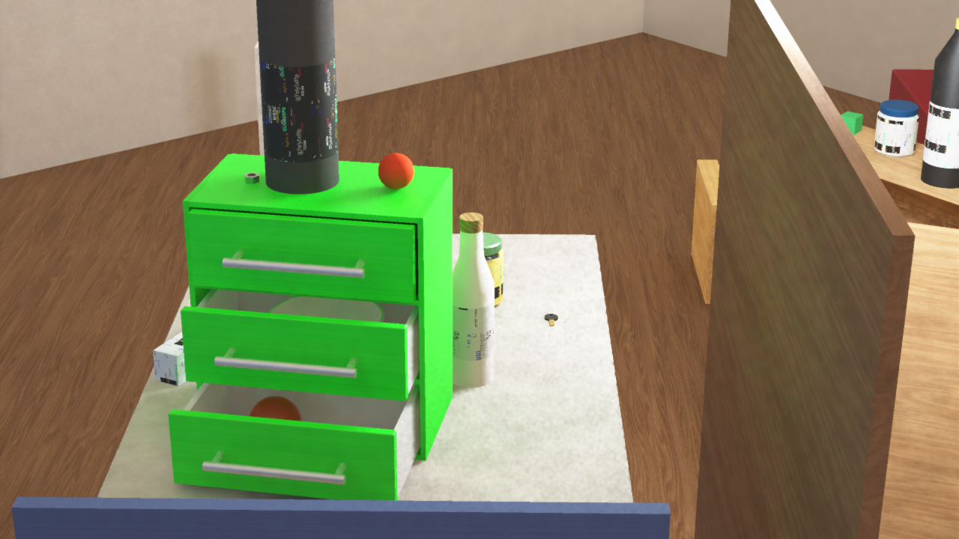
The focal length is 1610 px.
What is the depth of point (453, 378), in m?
2.129
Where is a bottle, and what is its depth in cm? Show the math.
Position in the image: (472, 308)
Edges: (473, 212), (473, 387)
Apparent size = 387 - 212 = 175 px
Real size ≈ 23.8 cm
Depth = focal length × real size / apparent size = 1610 × 23.8 / 175 = 219.0 cm
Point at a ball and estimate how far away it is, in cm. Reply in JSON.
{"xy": [395, 171], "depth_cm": 188.1}
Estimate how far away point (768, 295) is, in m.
2.104
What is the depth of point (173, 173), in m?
5.143
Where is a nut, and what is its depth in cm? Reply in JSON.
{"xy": [252, 178], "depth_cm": 191.9}
